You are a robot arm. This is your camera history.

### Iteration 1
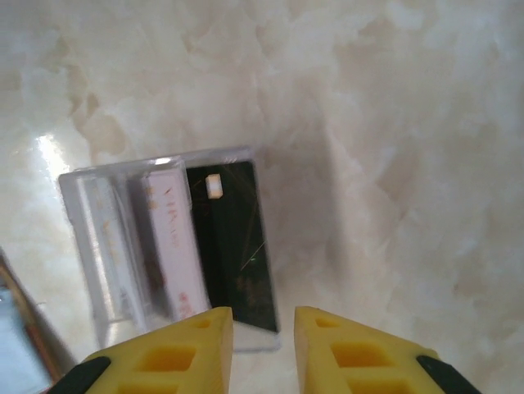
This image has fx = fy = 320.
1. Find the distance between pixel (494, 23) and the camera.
198 mm

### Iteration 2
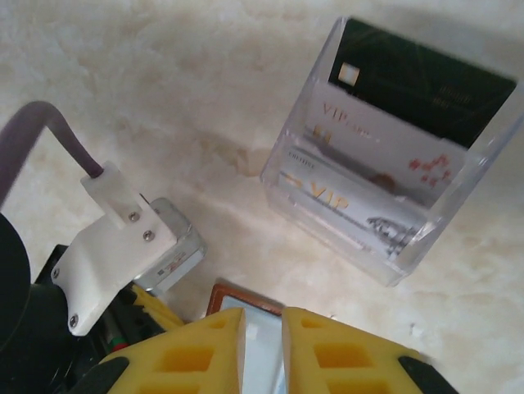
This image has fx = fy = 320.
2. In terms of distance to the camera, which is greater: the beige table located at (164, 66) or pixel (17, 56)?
pixel (17, 56)
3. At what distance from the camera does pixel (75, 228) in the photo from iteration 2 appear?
321 mm

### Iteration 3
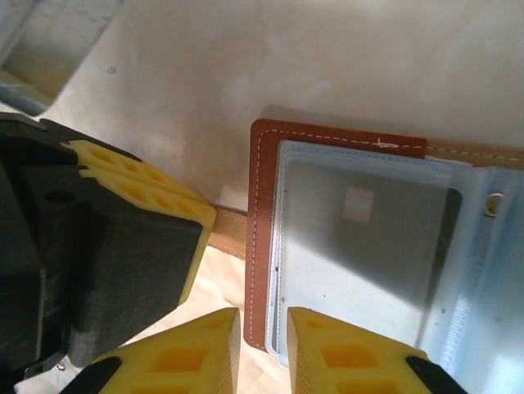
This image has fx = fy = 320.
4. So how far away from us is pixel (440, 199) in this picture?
91 mm
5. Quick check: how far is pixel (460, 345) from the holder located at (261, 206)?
79 mm

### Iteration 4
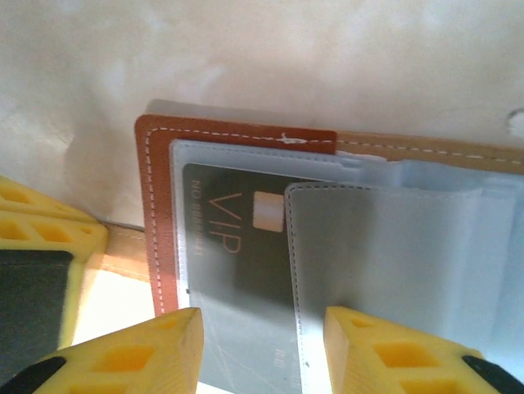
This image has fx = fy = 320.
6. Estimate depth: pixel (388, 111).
79 mm

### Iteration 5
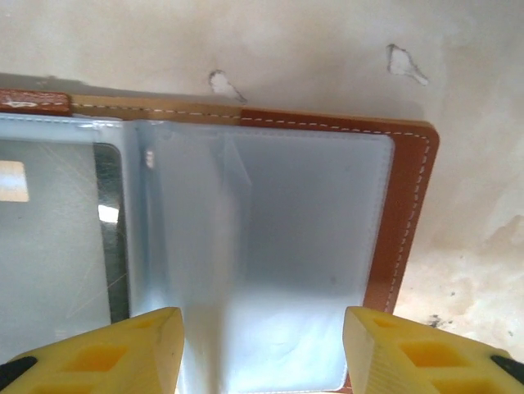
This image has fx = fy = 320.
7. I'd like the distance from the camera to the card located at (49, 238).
95 mm

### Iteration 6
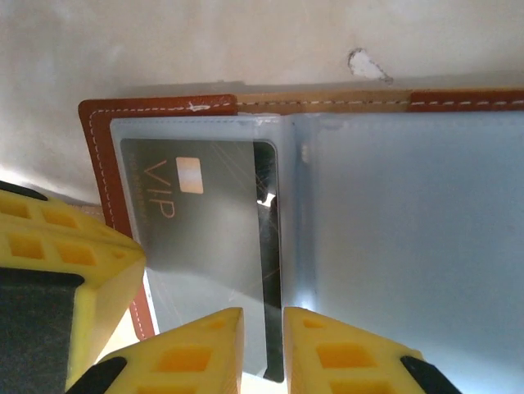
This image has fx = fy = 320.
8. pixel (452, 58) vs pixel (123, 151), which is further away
pixel (123, 151)
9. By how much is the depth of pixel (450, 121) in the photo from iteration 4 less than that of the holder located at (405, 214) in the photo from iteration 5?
29 mm
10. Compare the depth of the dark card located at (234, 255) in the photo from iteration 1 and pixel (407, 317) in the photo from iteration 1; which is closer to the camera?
the dark card located at (234, 255) in the photo from iteration 1
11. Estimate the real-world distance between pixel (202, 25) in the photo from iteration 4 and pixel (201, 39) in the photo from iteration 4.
3 mm
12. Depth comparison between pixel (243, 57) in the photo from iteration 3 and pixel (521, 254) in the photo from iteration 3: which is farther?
pixel (243, 57) in the photo from iteration 3
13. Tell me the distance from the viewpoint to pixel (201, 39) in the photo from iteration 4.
85 mm
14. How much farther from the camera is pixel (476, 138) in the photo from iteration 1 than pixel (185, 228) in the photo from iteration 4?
111 mm
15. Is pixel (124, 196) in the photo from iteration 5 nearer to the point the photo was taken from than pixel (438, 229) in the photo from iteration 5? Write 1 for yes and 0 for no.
1
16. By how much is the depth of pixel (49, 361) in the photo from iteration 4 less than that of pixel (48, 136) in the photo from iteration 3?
33 mm
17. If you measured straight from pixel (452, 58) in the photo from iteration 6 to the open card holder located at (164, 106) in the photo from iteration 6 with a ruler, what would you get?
77 mm
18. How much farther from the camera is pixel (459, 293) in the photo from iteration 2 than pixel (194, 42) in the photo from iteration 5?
113 mm
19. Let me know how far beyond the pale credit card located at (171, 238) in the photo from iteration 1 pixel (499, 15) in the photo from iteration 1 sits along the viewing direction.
31 mm
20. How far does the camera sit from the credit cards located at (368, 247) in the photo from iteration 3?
106 mm
